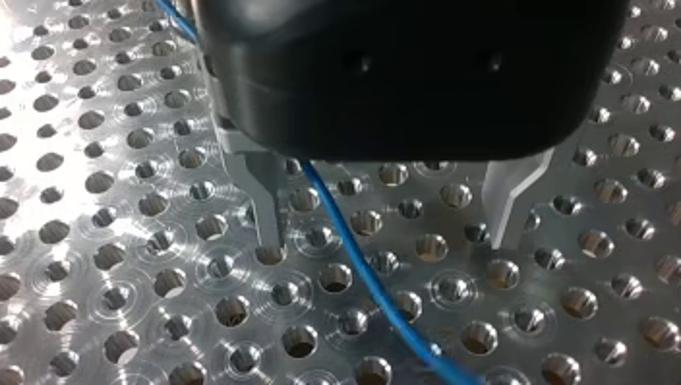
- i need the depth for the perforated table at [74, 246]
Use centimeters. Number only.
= 16.8
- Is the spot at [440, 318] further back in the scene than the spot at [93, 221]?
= No.
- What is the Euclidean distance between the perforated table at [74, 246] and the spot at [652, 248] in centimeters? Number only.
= 16.2
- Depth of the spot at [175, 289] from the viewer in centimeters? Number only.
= 16.4
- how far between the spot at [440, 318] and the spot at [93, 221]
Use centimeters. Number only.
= 10.3
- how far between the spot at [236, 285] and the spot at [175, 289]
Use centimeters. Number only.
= 1.9
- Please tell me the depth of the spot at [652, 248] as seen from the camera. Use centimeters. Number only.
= 16.1
